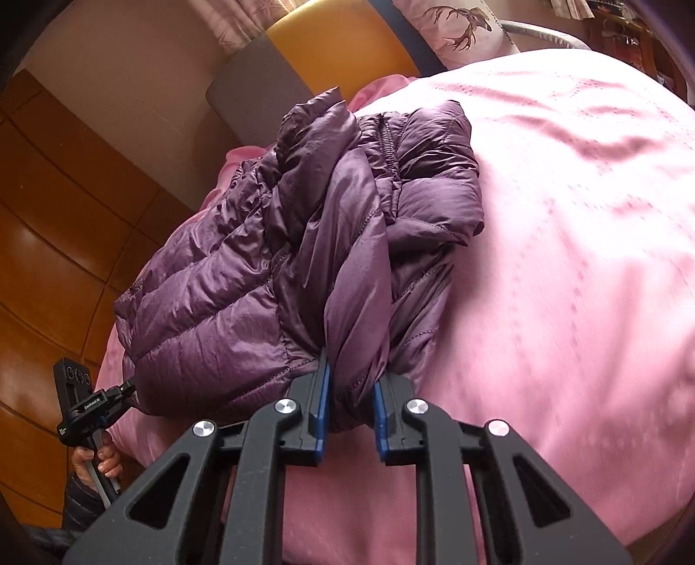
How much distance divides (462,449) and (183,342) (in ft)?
0.531

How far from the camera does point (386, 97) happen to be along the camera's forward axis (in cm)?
34.2

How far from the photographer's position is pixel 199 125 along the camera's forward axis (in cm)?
105.1

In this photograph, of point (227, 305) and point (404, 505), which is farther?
point (227, 305)

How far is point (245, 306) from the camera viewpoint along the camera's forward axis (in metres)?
0.145

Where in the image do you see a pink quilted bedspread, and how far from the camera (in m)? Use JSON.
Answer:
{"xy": [565, 260], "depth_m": 0.119}

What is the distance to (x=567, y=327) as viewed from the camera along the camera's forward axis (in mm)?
104

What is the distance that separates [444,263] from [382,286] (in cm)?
3.9

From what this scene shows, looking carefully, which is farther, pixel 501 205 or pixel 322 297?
pixel 501 205

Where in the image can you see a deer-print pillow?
(460,26)

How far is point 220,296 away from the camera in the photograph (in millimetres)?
153

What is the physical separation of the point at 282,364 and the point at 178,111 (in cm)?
154.3

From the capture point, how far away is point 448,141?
0.139m

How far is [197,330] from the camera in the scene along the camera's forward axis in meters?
0.147

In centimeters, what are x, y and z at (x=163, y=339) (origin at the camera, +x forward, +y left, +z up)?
(15.6, 13.1, -3.4)

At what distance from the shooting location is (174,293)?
0.536ft

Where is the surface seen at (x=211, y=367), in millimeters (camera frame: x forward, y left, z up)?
(134, 77, -43)

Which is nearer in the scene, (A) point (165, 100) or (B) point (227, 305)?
(B) point (227, 305)

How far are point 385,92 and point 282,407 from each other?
88.4cm
